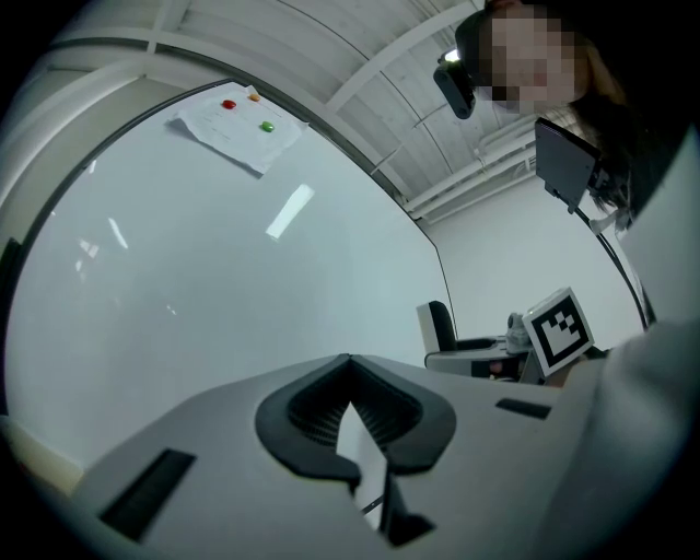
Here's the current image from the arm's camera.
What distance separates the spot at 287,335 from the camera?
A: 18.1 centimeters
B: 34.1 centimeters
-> A
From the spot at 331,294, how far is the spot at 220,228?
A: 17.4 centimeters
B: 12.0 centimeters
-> A
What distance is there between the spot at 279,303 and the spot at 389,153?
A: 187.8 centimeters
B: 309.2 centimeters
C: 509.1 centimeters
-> A
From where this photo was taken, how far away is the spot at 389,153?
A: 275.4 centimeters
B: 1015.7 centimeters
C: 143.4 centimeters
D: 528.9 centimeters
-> C
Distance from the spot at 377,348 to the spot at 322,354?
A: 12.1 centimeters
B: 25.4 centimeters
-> A
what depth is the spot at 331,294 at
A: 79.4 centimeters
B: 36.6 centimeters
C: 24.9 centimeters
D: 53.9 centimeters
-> C
